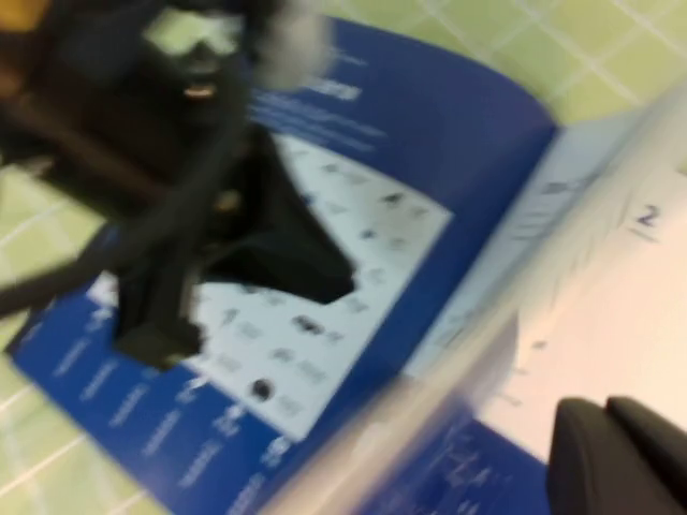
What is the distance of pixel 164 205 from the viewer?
0.590ft

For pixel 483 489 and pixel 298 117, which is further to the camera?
pixel 298 117

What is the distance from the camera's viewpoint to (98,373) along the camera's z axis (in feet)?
1.169

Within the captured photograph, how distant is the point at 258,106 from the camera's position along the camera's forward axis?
38.7cm

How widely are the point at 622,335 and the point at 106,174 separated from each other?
0.257m

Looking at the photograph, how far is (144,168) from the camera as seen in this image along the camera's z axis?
7.09 inches

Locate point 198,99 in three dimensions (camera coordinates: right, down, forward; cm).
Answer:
(-4.4, -5.3, 19.9)

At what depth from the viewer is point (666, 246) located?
12.96 inches

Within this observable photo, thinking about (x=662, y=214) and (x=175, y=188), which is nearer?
(x=175, y=188)

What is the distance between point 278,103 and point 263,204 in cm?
18.9

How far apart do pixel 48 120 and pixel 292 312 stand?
197 mm

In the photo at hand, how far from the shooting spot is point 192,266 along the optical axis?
0.608 ft

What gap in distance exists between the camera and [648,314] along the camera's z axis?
0.326 meters

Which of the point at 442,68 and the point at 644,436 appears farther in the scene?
the point at 442,68

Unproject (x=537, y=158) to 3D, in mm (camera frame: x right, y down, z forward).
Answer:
(103, -60, 345)

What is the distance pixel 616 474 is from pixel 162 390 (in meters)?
0.292

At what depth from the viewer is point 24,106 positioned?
0.159 m

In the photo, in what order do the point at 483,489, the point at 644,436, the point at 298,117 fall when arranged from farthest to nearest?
the point at 298,117 > the point at 483,489 > the point at 644,436

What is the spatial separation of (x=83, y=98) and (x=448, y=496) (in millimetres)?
233

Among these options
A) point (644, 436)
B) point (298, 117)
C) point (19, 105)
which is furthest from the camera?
point (298, 117)

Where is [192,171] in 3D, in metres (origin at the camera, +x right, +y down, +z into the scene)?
(-0.043, -0.029, 0.187)

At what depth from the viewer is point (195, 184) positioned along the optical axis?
189 millimetres

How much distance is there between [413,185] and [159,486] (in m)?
0.205
